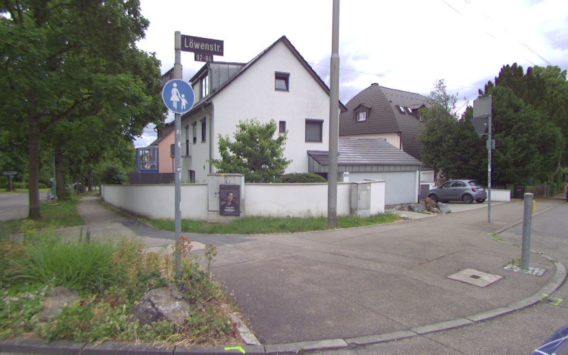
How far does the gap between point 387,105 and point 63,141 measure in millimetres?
28191

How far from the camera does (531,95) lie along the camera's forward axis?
108 feet

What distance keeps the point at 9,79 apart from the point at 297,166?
14.0 metres

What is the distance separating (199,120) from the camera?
20.8 metres

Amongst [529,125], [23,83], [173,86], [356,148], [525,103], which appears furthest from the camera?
[525,103]

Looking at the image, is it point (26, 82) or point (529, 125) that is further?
point (529, 125)

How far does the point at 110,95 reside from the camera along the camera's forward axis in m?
10.4

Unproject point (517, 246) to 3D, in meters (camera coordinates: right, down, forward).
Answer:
(4.80, 1.37, 7.42)

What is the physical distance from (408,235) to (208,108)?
537 inches

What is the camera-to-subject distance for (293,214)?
11.0 metres

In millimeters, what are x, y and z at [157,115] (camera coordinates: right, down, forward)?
(-5657, -2651, 15300)

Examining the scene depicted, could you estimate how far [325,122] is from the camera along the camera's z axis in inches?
811

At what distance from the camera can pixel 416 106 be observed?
35793 millimetres

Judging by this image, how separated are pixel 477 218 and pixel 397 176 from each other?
34.6 ft

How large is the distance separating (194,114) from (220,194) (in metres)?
13.1

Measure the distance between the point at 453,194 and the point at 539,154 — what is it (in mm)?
7694

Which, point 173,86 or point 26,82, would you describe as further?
point 26,82

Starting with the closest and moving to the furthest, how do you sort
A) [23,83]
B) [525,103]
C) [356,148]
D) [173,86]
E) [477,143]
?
[173,86]
[23,83]
[356,148]
[477,143]
[525,103]

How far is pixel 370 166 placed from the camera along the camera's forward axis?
69.9 feet

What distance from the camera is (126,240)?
8.06 meters

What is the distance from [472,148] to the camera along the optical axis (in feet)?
91.6

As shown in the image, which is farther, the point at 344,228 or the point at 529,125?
the point at 529,125

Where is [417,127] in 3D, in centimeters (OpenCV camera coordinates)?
(1149, -413, 3071)
